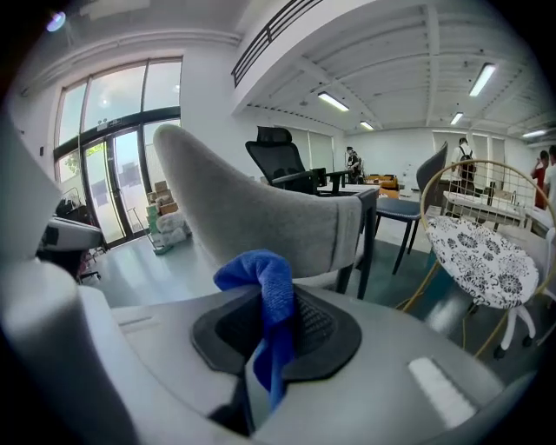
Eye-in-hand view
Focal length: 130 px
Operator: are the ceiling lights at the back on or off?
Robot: On
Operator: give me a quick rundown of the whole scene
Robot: Wide-angle wrist view of a bright, white-walled room with tall glass doors on the left and an upper level with a railing. A blue cloth is at the dark gripper jaws in front, with a grey upholstered seat just behind it. Further back there are office chairs, tables and a few people, plus a round-framed chair with a floral black-and-white cushion on the right.
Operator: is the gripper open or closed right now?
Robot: Looks closed on something
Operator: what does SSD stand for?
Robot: Solid-state drive
Operator: quick q: the spot at pixel (171,256) under 3 m from the cam? Reply YES or NO.
Robot: YES
